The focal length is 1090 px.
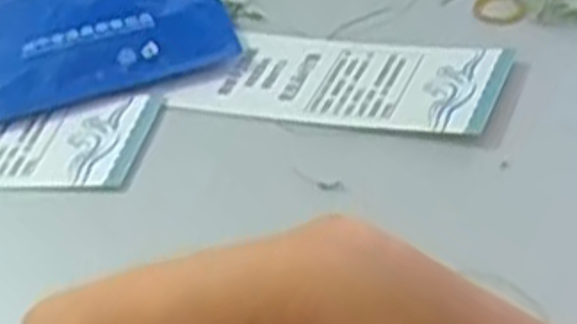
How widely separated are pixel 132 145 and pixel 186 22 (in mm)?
61

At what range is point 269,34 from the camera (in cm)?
39.6

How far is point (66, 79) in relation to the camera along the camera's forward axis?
38.1 centimetres

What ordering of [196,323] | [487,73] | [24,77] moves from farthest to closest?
[24,77], [487,73], [196,323]

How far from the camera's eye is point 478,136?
326mm

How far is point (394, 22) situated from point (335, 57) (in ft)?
0.088

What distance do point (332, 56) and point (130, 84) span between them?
0.068m

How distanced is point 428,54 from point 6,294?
0.153 metres

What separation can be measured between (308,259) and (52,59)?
24.9 centimetres

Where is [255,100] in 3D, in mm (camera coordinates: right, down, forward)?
(-10, -20, 365)

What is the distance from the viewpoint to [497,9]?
38.7 cm

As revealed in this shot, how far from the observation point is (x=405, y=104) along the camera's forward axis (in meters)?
0.345

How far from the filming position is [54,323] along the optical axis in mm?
156

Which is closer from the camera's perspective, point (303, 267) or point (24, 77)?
point (303, 267)

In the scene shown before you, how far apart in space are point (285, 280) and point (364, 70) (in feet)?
0.713

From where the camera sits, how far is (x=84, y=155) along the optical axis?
35.5 cm

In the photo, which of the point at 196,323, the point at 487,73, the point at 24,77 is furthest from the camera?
the point at 24,77

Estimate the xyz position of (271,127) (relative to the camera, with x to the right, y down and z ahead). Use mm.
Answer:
(-5, -11, 354)

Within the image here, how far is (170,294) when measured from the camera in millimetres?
155

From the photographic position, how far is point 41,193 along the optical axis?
34.2 cm

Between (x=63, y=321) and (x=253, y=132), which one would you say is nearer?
(x=63, y=321)

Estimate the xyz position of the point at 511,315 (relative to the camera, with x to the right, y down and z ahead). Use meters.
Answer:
(0.035, 0.024, 0.168)

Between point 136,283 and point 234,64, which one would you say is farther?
point 234,64
